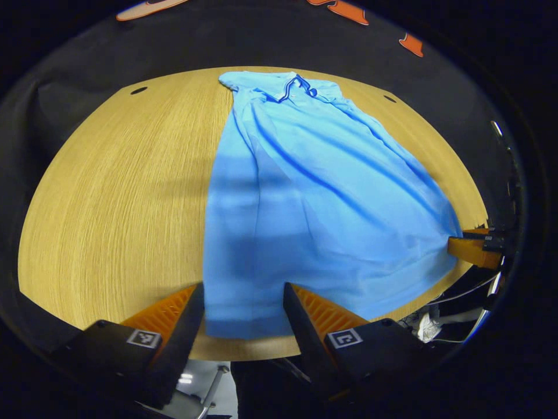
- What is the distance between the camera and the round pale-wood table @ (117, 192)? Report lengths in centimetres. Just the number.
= 16.1
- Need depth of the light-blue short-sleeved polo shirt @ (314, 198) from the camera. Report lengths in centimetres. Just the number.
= 19.1
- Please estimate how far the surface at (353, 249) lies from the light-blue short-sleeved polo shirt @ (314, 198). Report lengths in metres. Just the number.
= 0.071
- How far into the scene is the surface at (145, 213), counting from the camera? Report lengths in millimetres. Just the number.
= 156
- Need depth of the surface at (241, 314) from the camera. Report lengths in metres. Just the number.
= 0.127
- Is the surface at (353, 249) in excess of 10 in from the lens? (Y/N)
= N
